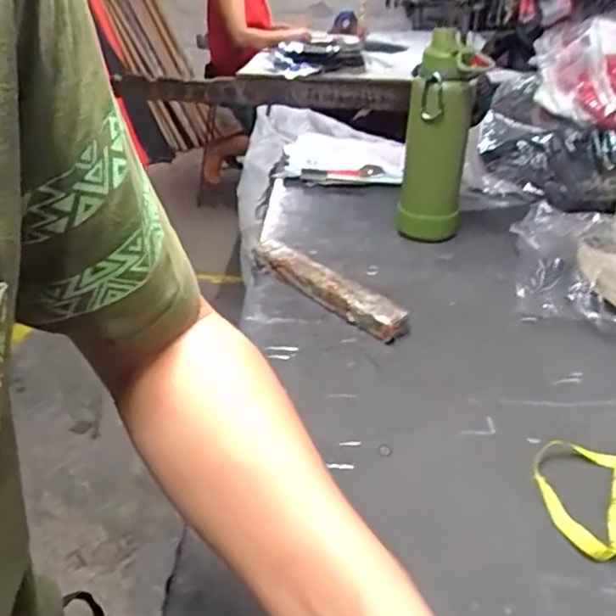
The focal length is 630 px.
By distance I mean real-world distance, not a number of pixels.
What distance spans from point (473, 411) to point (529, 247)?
12.79 inches

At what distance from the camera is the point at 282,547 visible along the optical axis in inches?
11.21

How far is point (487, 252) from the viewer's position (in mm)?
928

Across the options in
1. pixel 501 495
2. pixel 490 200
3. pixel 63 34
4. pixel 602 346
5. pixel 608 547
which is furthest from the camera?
pixel 490 200

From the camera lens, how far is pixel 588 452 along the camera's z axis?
56.7 centimetres

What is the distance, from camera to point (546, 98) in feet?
4.30

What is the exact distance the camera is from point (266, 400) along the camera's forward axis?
34.1 centimetres

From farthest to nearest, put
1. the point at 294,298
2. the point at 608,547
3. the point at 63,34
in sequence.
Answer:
the point at 294,298 → the point at 608,547 → the point at 63,34

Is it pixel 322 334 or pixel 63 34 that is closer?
pixel 63 34

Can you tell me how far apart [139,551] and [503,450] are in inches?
49.61

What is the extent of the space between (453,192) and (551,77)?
46.9 cm

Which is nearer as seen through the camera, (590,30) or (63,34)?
(63,34)

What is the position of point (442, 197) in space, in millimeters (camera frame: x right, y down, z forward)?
(210, -173, 989)

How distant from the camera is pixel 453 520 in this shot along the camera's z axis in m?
0.52

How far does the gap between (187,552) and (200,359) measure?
19.0 cm

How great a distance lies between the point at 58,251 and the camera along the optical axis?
0.922 feet

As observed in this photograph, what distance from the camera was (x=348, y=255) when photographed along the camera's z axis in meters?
0.97

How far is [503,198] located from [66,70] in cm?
104.5

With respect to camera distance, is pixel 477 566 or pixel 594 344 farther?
pixel 594 344

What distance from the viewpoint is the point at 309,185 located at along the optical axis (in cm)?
124.9

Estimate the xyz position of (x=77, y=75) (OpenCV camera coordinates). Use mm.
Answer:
(-97, -98, 266)

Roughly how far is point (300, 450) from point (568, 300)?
553mm

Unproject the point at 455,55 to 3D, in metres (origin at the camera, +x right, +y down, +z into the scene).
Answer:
(0.216, -0.370, 0.927)
